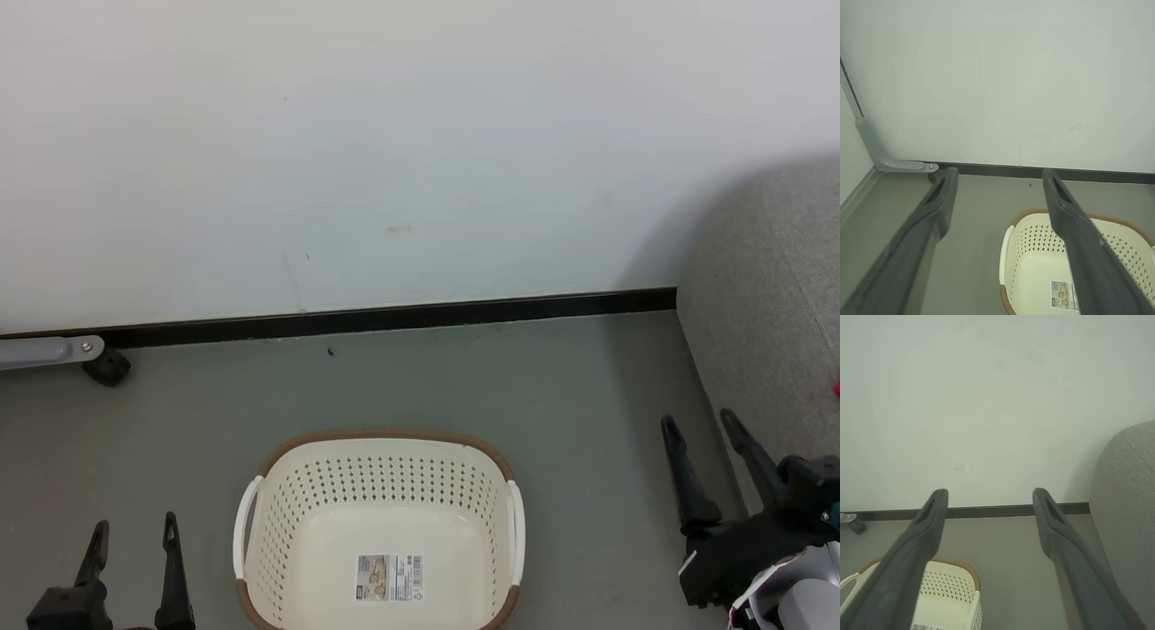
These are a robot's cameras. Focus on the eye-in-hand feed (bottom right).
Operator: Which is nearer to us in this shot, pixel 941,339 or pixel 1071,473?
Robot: Pixel 941,339 is nearer.
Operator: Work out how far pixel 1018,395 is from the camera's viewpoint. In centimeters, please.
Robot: About 52.5 centimeters from the camera.
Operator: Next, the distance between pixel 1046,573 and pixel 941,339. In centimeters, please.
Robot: Looks like 60.4 centimeters.
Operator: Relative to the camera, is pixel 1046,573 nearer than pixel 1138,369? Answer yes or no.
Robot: No
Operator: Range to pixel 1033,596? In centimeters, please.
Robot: Approximately 50.6 centimeters.
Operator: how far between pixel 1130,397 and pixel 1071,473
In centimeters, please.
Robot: Around 22.8 centimeters.
